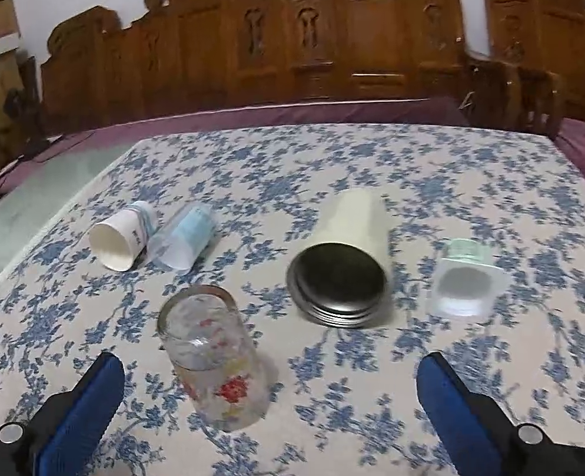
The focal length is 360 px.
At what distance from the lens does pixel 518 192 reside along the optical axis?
479mm

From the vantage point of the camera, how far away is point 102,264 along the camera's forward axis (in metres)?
0.449

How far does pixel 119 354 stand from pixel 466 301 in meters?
0.340

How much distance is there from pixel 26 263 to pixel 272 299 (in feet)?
1.392

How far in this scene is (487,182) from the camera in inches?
20.00

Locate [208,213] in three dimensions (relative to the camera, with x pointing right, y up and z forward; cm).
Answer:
(-10.2, 3.0, 43.4)

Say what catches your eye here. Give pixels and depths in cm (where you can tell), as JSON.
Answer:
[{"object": "small white cup", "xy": [464, 279], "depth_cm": 29.7}, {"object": "white paper cup", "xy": [122, 236], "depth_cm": 40.2}, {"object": "clear plastic cup", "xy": [183, 236]}, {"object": "pale green steel-lined tumbler", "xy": [346, 259], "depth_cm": 33.3}]

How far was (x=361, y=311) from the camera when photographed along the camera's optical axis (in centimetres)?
32.3

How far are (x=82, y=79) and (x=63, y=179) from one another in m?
1.164

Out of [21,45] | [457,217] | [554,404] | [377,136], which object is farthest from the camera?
[21,45]

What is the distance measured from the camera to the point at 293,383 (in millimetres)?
281

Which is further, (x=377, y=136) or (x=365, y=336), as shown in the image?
(x=377, y=136)

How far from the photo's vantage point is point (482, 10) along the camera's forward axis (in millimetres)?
1072

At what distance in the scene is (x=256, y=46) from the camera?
131.4cm

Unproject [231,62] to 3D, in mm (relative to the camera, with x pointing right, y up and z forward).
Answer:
(-241, 729, 1361)

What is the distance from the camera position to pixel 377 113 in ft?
3.702

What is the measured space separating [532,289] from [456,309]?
4.18 inches

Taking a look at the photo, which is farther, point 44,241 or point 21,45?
point 21,45
